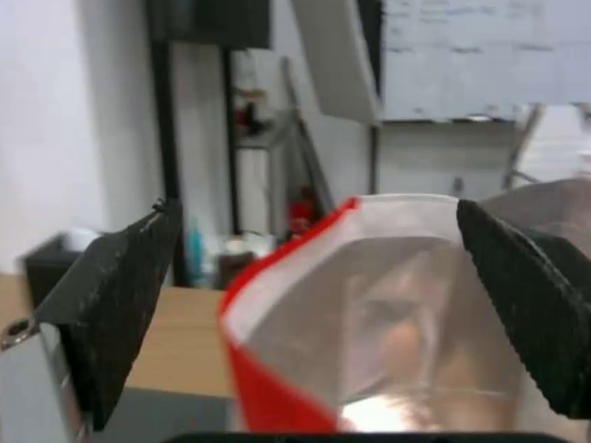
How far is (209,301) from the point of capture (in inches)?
29.77

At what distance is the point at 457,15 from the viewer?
2419mm

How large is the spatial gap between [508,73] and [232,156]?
2.24m

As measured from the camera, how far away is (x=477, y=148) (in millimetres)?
2783

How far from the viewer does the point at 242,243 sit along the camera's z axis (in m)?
1.32

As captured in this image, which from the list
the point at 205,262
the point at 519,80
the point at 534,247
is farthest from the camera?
the point at 519,80

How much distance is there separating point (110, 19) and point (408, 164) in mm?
2523

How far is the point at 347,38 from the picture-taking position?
57.61 inches

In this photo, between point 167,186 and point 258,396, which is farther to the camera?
point 167,186

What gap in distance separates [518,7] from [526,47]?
0.745ft

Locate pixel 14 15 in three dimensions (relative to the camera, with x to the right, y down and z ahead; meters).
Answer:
(-0.577, -0.317, 0.690)

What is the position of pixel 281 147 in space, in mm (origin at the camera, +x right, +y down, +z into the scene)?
(-93, -372, 2253)

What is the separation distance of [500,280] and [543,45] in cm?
305.1

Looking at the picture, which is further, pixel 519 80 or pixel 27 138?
pixel 519 80

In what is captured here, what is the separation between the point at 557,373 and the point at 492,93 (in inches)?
115.99

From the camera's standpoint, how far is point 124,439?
483 mm

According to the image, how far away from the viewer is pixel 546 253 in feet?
0.29

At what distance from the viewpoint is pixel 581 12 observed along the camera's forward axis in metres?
2.34

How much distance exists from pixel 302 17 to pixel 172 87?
107.9 cm

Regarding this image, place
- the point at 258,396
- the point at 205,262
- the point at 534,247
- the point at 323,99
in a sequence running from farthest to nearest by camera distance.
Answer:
the point at 323,99 → the point at 205,262 → the point at 258,396 → the point at 534,247

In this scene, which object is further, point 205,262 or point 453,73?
point 453,73

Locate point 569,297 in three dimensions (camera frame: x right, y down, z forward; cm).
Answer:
(6.4, 1.3, 7.9)

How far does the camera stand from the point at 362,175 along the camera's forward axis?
9.574 feet
